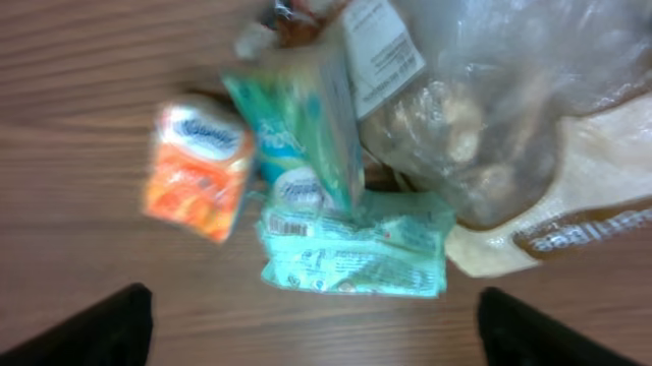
Still short of the teal packet at pixel (290, 95) after the jaws advance 12 cm straight ahead?
no
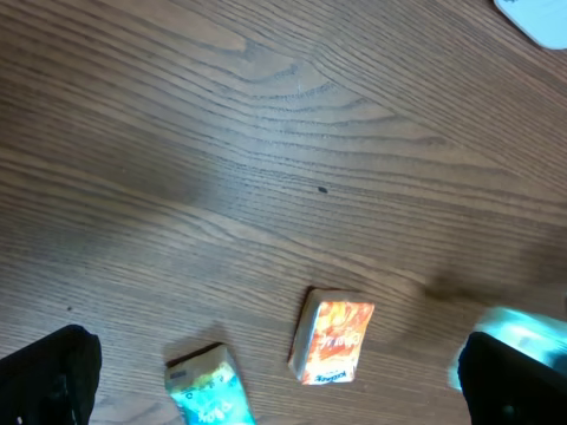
Still short of the orange packet at pixel (336, 316) after the jaws advance 20 cm straight ahead?
no
